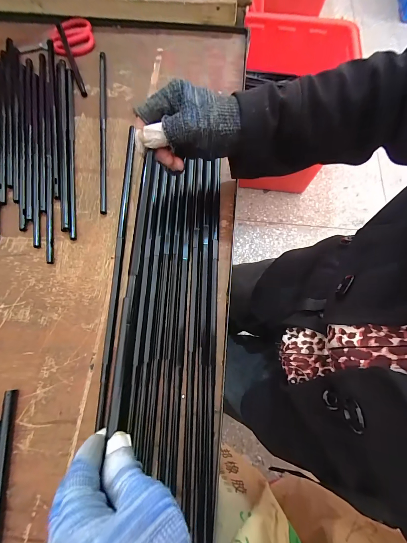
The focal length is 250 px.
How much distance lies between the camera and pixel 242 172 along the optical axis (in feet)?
1.111

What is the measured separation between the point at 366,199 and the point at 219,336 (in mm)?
1104

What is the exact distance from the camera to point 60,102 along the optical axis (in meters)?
0.428

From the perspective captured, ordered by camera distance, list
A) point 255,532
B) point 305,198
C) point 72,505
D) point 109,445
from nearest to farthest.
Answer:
point 72,505, point 109,445, point 255,532, point 305,198

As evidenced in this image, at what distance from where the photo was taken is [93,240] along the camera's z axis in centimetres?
35.6

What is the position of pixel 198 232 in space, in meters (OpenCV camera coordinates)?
(-0.006, -0.052, 0.346)

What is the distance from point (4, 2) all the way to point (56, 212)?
477 mm

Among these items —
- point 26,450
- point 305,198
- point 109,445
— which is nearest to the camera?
point 109,445

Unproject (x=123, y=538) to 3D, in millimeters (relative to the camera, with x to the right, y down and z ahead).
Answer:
(-42, 140, 134)

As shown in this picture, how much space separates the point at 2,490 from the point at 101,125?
0.491 meters

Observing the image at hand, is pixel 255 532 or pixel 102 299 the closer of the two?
pixel 102 299

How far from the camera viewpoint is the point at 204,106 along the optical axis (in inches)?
9.92

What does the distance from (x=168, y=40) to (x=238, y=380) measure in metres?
0.645

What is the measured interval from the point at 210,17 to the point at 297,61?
750mm

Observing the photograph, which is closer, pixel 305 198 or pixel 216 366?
pixel 216 366

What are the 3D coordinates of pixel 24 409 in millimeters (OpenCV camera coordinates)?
(-200, 155, 285)

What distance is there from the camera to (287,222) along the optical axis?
1.080 metres

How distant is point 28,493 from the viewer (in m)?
0.260

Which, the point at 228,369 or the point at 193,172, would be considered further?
the point at 228,369

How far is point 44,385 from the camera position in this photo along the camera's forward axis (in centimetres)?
29.4

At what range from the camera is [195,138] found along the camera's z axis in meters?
0.265

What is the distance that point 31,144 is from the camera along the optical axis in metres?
0.399

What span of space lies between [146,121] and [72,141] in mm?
210
